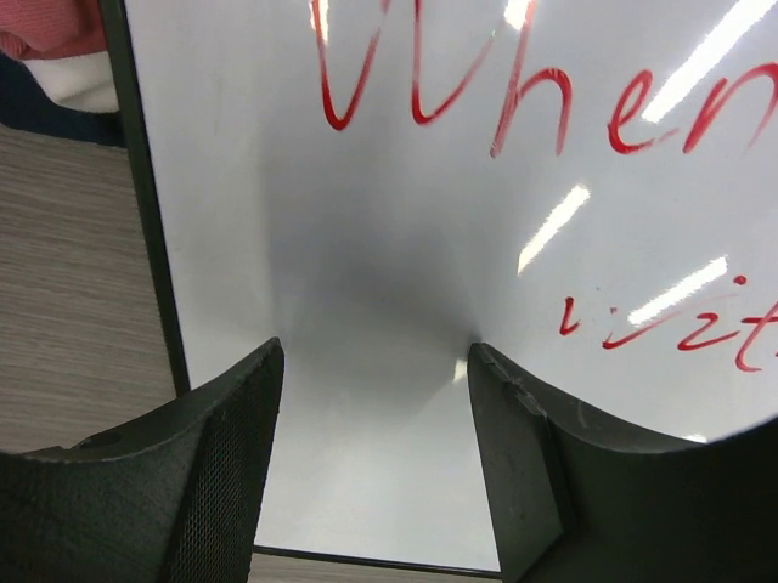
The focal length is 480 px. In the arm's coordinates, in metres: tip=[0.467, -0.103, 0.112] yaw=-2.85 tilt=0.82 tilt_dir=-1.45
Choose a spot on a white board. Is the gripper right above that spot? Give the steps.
White board: at (379, 231)
Going straight down, the gripper lands at: (379, 352)
Gap right in the picture ≈ -0.003 m
Gap up in the picture ≈ 0.036 m
Picture right, in the arm's axes = (cos(yaw), sin(yaw)) = (cos(-2.85), sin(-2.85)) = (-0.958, -0.287)
Picture up, in the arm's axes = (-sin(yaw), cos(yaw)) = (0.287, -0.958)
Move = gap right * picture right + gap up * picture up = -0.003 * (-0.958, -0.287) + 0.036 * (0.287, -0.958) = (0.013, -0.034) m
Goal = tip + move = (0.467, -0.103) + (0.013, -0.034) = (0.480, -0.137) m
Distance to move = sqrt(0.013^2 + (-0.034)^2) = 0.036 m
Lined up (within 0.02 m)? 0.036 >= 0.02, so no
